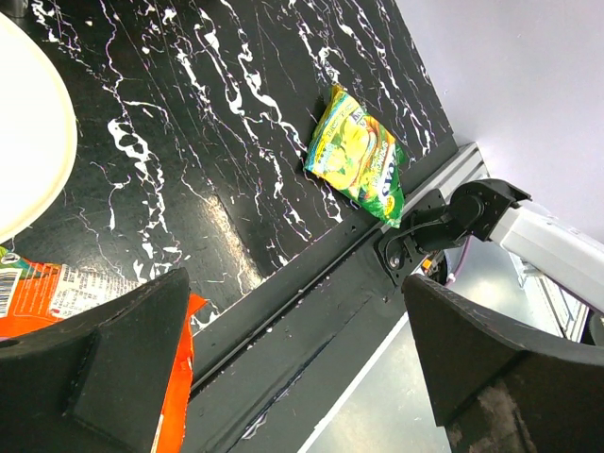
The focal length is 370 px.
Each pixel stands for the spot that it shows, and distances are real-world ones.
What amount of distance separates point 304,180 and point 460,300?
351 mm

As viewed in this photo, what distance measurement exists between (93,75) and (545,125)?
2.323 ft

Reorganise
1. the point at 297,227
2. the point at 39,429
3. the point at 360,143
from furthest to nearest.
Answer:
the point at 360,143, the point at 297,227, the point at 39,429

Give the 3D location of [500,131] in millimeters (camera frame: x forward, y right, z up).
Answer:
(710, 384, 191)

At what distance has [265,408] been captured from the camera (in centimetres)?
36.0

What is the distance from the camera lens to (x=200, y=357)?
0.336 meters

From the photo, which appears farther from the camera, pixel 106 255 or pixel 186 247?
pixel 186 247

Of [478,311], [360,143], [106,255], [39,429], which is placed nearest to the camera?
[39,429]

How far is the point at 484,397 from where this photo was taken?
8.6cm

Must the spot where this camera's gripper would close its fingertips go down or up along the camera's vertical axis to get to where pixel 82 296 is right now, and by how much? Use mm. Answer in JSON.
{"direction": "down", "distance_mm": 28}

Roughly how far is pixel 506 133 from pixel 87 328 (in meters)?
0.791

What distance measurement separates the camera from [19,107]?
274mm

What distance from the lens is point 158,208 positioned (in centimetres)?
33.3

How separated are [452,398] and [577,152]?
2.391ft

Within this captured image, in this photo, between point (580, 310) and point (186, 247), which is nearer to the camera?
point (186, 247)

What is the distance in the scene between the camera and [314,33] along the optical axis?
1.665ft

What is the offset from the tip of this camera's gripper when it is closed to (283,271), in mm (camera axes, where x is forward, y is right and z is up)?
(261, -20, -27)

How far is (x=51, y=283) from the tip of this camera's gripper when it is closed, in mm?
196

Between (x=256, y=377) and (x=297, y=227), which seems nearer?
(x=256, y=377)

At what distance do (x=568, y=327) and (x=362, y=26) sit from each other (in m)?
0.847

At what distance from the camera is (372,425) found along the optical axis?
441 millimetres

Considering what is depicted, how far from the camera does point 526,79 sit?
2.090 ft

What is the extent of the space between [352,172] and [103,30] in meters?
0.299

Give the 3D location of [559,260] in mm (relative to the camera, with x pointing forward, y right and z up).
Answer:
(399, 281, -34)

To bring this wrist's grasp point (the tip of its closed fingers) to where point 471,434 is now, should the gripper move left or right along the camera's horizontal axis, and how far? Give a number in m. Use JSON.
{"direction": "right", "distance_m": 0.045}

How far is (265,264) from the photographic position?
39.3 centimetres

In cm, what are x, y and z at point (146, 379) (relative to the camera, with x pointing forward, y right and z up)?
(10.6, -4.5, -4.3)
